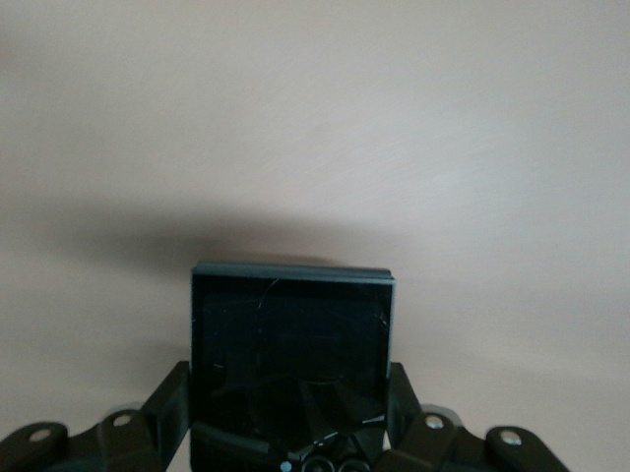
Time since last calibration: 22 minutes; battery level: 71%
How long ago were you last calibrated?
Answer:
You were last calibrated 22 minutes ago.
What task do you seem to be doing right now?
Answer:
No clear task visible
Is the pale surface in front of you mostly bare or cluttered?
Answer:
Mostly bare
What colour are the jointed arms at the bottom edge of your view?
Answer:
Black
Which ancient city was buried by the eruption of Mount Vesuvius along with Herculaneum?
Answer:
Pompeii
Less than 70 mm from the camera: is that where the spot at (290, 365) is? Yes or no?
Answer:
no
